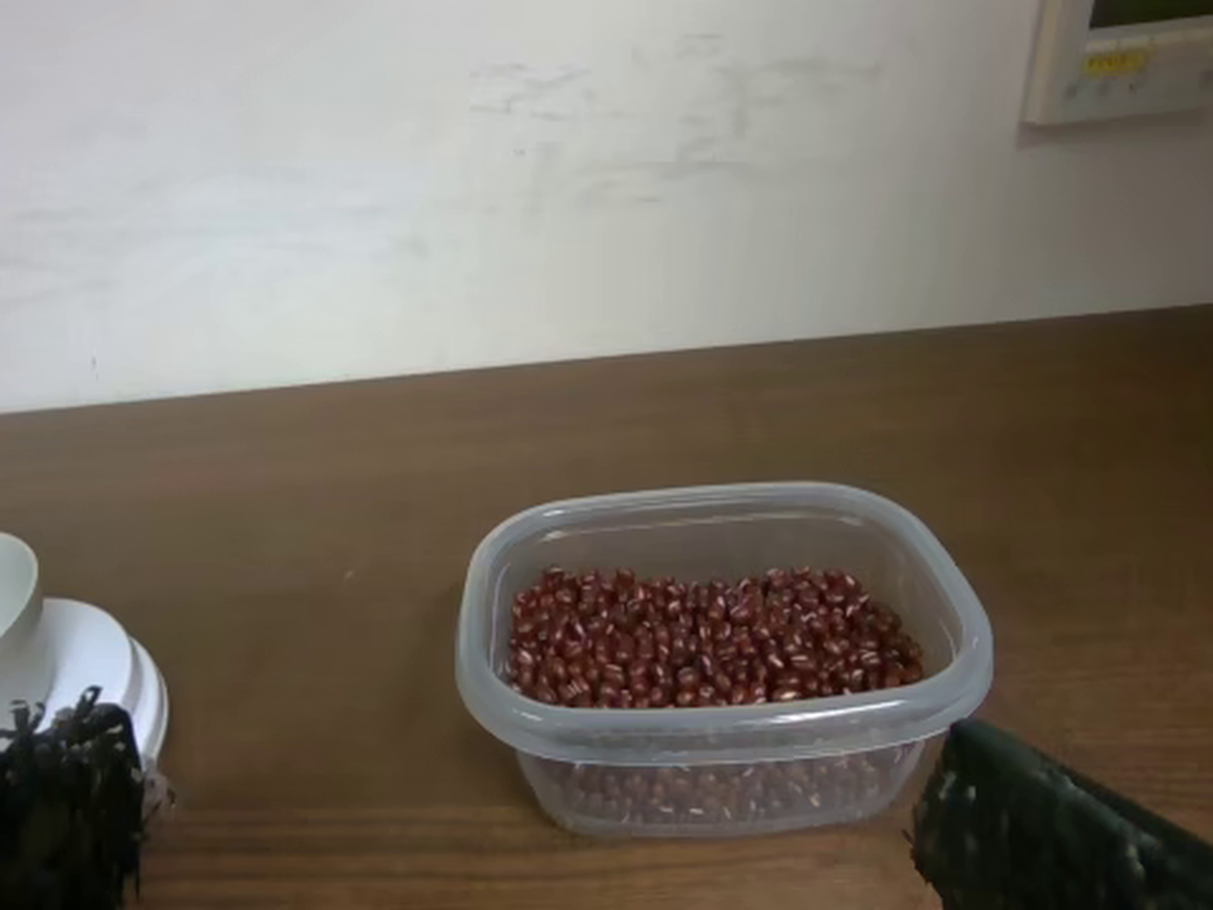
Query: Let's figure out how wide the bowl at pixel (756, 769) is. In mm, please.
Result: 155
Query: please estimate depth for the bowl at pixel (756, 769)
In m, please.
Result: 0.237
